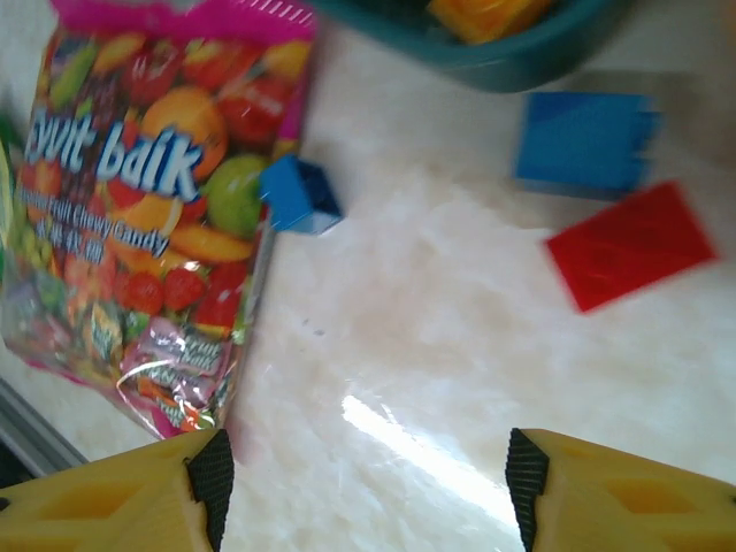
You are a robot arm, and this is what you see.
### To reach the teal tray near (520, 62), does the small red plastic brick near (648, 238) need to go left or right, judging by the image?
[A] left [B] right
[A] left

### Robot gripper fingers open to 19 mm: is the small red plastic brick near (648, 238) too wide to fit between them?
[A] Yes [B] No
[A] Yes

### Is the small blue plastic brick near (583, 140) less than 20 mm wide?
[A] Yes [B] No
[B] No

### camera frame: the location of the small blue plastic brick near (583, 140) relative to the teal tray near (520, 62), as left/right, up/down, forward/back distances?
[A] right 25 mm, down 23 mm and forward 10 mm [B] left 25 mm, up 23 mm and forward 10 mm [C] right 25 mm, up 23 mm and forward 10 mm [D] left 25 mm, down 23 mm and forward 10 mm
[A] right 25 mm, down 23 mm and forward 10 mm

### In image coordinates, must the small red plastic brick near (648, 238) move up or down to reach the small blue plastic brick near (583, 140)?
[A] up [B] down
[A] up

